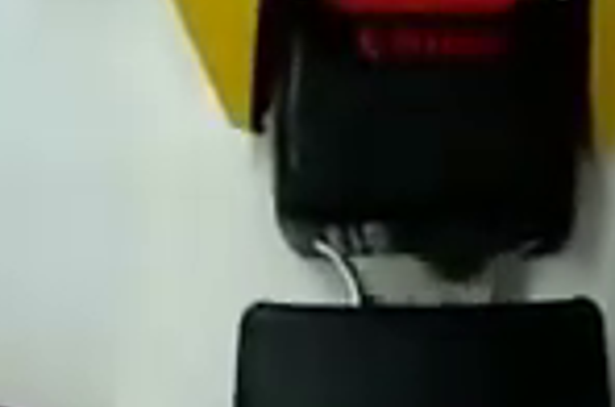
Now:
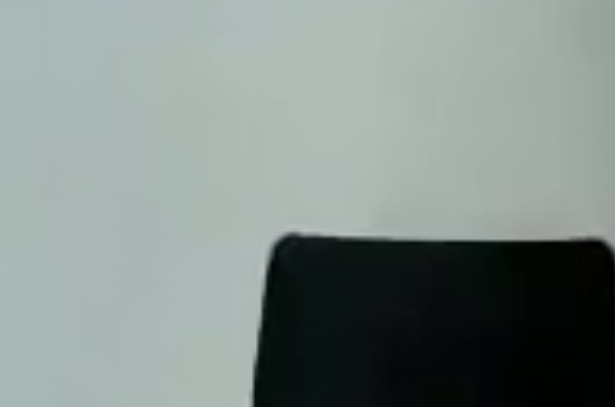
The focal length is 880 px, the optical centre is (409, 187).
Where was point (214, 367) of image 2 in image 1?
out of view
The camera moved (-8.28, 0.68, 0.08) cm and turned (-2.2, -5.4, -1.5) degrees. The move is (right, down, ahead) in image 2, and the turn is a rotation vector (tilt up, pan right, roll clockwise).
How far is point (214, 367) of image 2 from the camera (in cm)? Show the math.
Match in image 1: out of view, so can't triangulate
Estimated depth: about 15.7 cm
